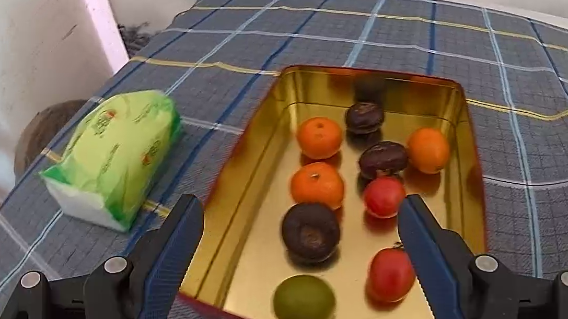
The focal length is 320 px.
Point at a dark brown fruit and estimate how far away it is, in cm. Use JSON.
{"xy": [309, 225], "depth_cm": 20.0}
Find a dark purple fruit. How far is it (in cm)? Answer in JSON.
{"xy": [364, 116], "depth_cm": 28.9}
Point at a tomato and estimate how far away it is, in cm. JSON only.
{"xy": [391, 279], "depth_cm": 16.7}
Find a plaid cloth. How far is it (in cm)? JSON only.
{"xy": [556, 100], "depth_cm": 31.2}
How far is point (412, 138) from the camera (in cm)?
25.4
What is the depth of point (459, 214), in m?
0.22
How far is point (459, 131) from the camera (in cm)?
26.0
